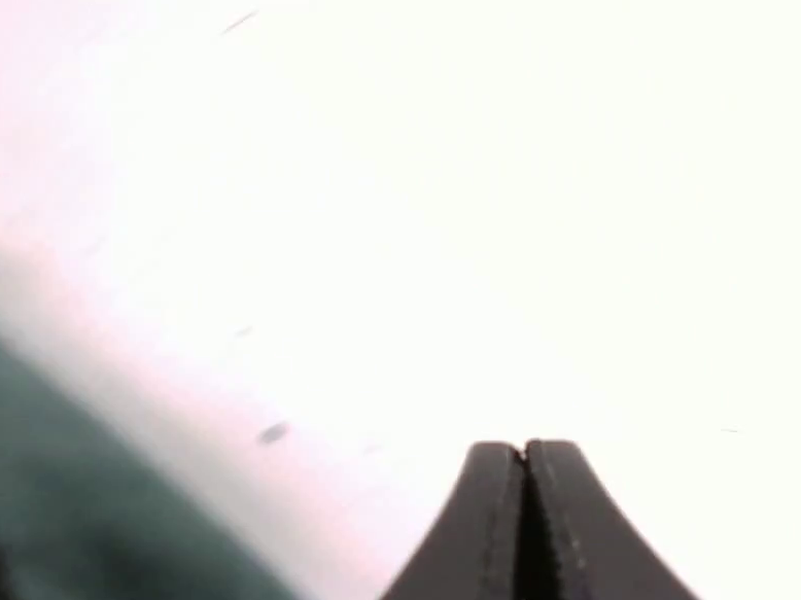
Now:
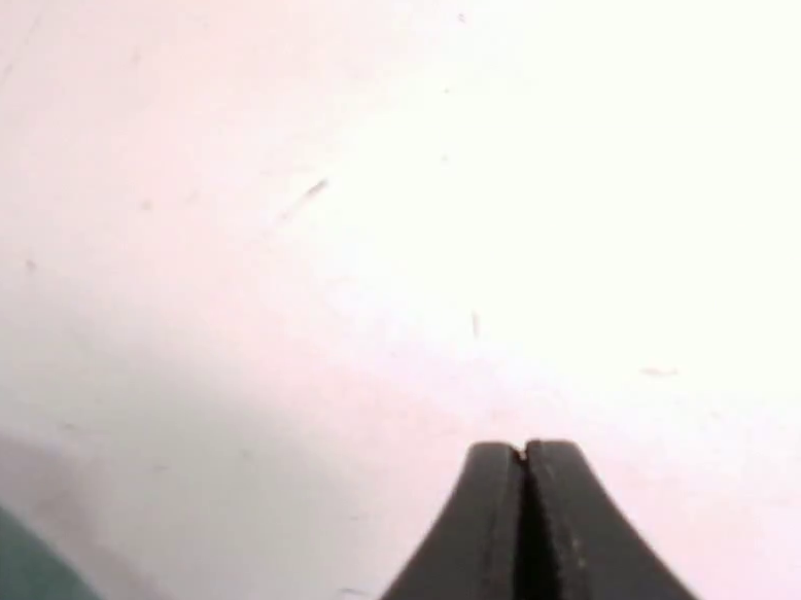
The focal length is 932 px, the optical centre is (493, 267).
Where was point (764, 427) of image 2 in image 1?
[589, 190]
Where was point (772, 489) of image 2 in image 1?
[591, 233]
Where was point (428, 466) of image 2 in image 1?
[314, 228]
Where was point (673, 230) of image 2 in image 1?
[527, 45]
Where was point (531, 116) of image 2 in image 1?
out of view
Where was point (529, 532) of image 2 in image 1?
on the gripper
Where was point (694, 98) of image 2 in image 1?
out of view
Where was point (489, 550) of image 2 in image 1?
on the gripper
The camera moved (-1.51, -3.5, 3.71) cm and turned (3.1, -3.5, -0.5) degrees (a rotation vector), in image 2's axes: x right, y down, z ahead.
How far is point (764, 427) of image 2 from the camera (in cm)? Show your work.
Match in image 1: (589, 190)
Lens distortion: small
With the camera's turn undone = (589, 190) rotated by (-3.1, 3.5, 0.5) degrees = (647, 241)
Parallax in y = 241 − 427 = -186 px
Pixels from centre = 241 − 267 = -26 px
Depth = (focal length × move down − pixels from centre × move ahead) ÷ parallax = (932 × (-3.5) − (-26) × 3.71) ÷ (-186) = (-3262 − (-96.46)) ÷ (-186) = -3165.54 ÷ (-186) = 17.0 cm
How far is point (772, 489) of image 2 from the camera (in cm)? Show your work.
Match in image 1: (591, 233)
Lens distortion: small
With the camera's turn undone = (591, 233) rotated by (-3.1, 3.5, 0.5) degrees = (649, 284)
Parallax in y = 284 − 489 = -205 px
Pixels from centre = 284 − 267 = 17 px
Depth = (focal length × move down − pixels from centre × move ahead) ÷ parallax = (932 × (-3.5) − 17 × 3.71) ÷ (-205) = (-3262 − 63.07) ÷ (-205) = -3325.07 ÷ (-205) = 16.2 cm
